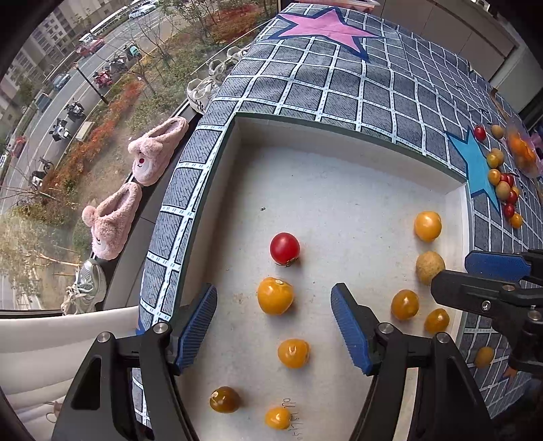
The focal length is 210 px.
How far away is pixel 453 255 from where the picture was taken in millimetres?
138

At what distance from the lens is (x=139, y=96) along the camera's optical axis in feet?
4.748

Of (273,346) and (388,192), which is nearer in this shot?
(273,346)

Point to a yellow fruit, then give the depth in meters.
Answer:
(275, 295), 0.124 meters

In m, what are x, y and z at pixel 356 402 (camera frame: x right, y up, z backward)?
(0.069, -0.144, -0.122)

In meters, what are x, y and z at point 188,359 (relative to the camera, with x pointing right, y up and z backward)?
(-0.035, -0.051, -0.068)

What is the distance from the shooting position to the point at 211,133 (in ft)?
0.583

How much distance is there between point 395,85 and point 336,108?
0.368 ft

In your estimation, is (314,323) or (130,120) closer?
(314,323)

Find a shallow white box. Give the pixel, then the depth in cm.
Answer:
(339, 190), 16.0 cm

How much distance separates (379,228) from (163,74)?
7.658ft

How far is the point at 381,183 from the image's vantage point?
161 mm

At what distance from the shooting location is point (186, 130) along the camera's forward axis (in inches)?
23.93

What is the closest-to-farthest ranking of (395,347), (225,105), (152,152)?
(395,347) < (225,105) < (152,152)

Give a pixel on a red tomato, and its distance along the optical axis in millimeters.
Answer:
(285, 247), 134 millimeters

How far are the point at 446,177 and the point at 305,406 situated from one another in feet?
0.751

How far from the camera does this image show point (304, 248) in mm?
150

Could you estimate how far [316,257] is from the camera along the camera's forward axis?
149 millimetres

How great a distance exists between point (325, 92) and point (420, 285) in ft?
0.704

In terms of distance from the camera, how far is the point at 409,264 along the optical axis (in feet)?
0.477
